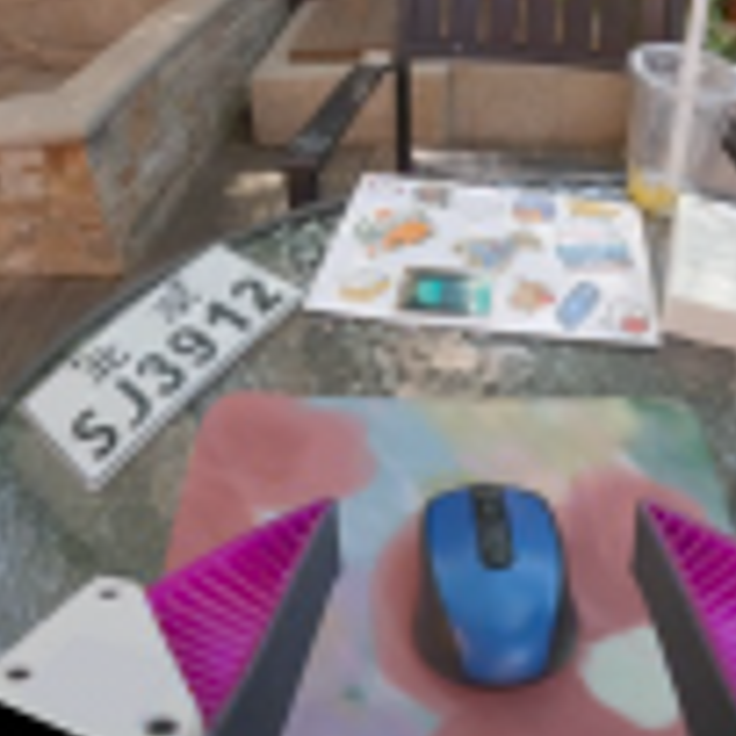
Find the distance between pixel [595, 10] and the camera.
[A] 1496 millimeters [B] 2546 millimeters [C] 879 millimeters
C
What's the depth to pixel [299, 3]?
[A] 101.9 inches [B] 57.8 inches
A
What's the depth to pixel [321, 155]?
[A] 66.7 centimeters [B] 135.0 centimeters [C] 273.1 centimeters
A
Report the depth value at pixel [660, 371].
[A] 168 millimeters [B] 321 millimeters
B
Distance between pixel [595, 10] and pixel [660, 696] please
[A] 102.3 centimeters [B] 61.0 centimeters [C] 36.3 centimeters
A
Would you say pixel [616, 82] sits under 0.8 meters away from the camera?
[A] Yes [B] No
B
